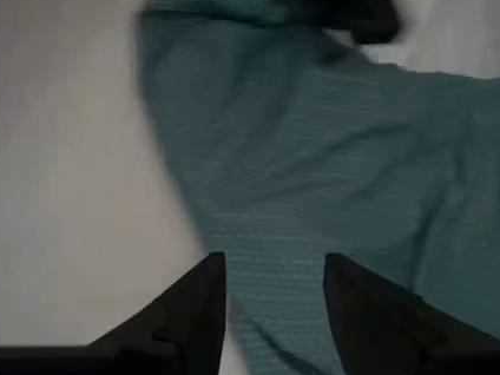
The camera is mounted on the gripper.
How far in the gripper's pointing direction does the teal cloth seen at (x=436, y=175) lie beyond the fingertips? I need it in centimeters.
29.1 cm ahead.

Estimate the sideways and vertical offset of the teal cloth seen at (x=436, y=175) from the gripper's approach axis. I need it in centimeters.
The gripper should go 18.5 cm right and 4.9 cm down.

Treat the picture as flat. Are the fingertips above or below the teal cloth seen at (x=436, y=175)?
In the picture, the fingertips are below the teal cloth seen at (x=436, y=175).

